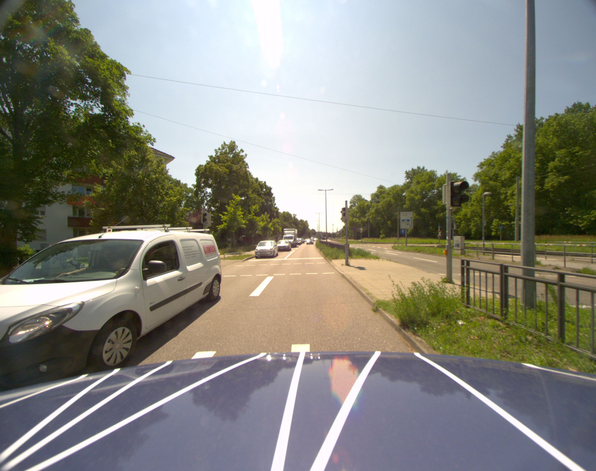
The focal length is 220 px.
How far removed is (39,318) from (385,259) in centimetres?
1666

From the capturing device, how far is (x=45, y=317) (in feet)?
7.32

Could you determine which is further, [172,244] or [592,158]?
[592,158]

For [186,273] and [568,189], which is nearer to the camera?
[186,273]

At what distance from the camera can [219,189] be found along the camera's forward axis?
2933cm

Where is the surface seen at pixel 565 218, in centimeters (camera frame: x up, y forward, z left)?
(263, 3426, -4243)

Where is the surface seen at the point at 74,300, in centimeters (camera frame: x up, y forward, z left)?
(-74, 259, 255)

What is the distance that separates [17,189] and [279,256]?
1538cm

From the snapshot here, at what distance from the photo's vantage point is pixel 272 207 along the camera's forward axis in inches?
2387

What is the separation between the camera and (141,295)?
10.4ft

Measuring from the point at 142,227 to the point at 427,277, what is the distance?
71.7 ft

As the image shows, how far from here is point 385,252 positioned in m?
23.0

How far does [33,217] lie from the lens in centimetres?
1012

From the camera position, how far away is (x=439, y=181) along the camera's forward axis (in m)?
70.2

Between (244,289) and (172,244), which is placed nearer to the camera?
(172,244)

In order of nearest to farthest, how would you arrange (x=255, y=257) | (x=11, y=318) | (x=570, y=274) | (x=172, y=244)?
1. (x=11, y=318)
2. (x=172, y=244)
3. (x=570, y=274)
4. (x=255, y=257)

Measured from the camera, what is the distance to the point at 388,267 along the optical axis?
1083 cm

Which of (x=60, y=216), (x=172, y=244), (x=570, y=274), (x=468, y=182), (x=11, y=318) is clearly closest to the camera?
(x=11, y=318)

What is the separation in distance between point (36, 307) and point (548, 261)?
19540mm

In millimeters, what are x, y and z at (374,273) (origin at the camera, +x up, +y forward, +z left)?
(-1595, 9282, -3246)

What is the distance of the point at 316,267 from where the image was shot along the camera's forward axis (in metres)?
12.2

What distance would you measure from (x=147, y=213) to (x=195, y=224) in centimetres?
3714

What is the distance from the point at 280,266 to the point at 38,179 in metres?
11.8
